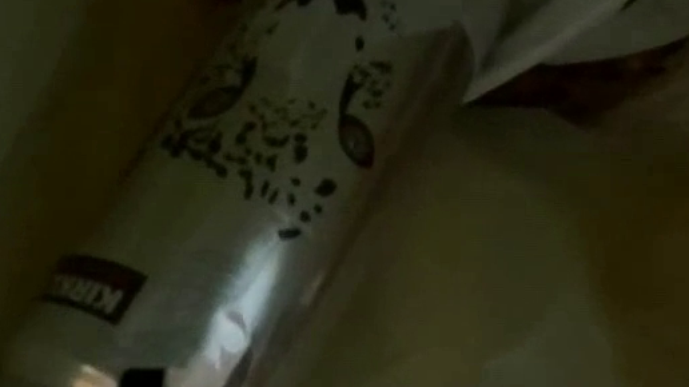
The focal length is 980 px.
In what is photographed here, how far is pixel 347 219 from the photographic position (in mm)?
204

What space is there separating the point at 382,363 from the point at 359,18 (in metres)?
0.075

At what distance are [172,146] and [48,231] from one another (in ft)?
0.114

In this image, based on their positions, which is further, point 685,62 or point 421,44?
point 685,62

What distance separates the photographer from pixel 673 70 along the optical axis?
0.959 ft

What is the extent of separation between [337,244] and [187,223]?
3.3 cm

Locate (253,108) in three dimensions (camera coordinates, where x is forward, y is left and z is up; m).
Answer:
(0.198, 0.019, 0.017)

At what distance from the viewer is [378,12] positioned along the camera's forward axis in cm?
21.2

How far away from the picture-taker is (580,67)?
0.963ft

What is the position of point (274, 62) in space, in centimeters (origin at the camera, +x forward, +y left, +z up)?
(20.3, 1.5, 2.7)

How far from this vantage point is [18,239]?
194 millimetres

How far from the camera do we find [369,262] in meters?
0.227

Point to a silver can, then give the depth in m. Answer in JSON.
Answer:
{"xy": [261, 138], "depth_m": 0.195}

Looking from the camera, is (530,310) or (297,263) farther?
(530,310)

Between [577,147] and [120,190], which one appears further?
[577,147]

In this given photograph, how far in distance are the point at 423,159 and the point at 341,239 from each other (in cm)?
4.9

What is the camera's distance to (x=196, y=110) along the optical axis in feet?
0.661

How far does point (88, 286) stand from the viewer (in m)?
0.184
